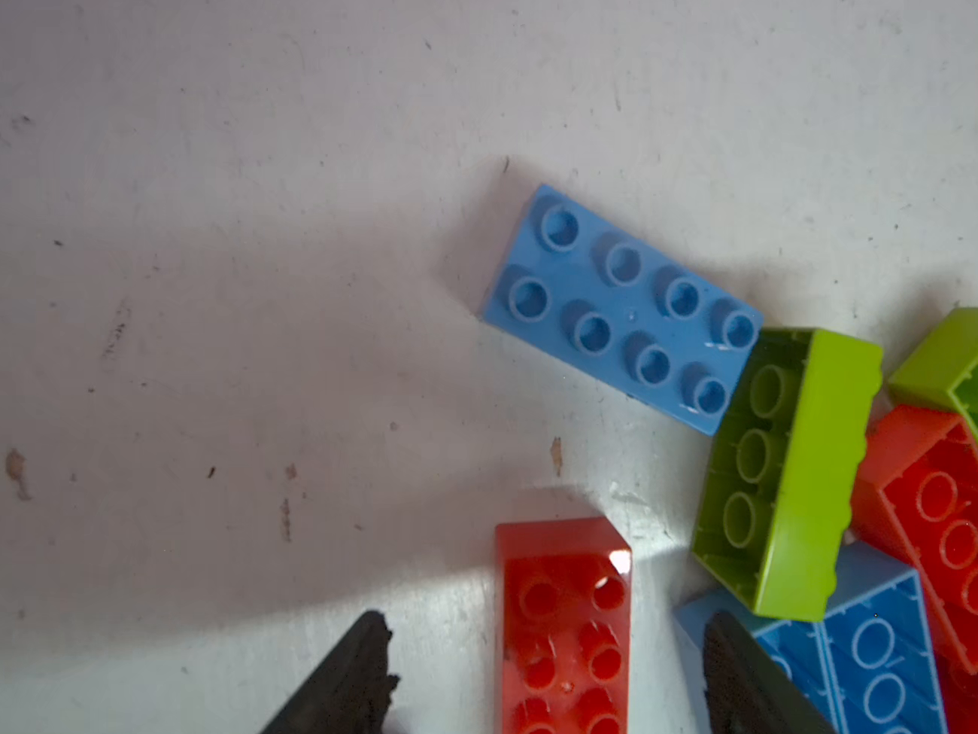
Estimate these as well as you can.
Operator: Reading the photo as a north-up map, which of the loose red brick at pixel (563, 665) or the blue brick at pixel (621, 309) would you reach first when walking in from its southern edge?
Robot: the loose red brick
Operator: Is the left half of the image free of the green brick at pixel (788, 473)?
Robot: yes
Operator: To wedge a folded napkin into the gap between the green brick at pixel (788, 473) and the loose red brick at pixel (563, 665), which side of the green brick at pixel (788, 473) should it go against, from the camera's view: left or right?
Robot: left
